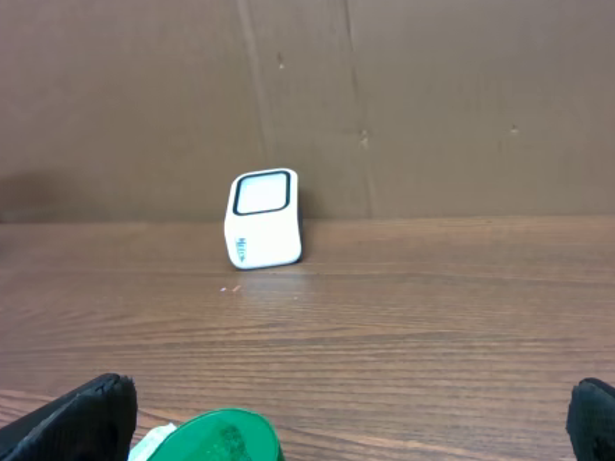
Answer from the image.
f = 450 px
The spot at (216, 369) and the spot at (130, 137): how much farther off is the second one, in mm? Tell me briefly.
Something like 351 mm.

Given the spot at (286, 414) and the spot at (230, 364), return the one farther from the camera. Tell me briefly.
The spot at (230, 364) sits farther back.

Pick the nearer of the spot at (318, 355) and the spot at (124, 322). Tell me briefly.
The spot at (318, 355) sits closer.

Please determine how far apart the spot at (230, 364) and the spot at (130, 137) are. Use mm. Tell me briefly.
Roughly 487 mm.

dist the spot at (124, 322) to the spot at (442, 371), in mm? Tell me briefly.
Around 341 mm, point to point.

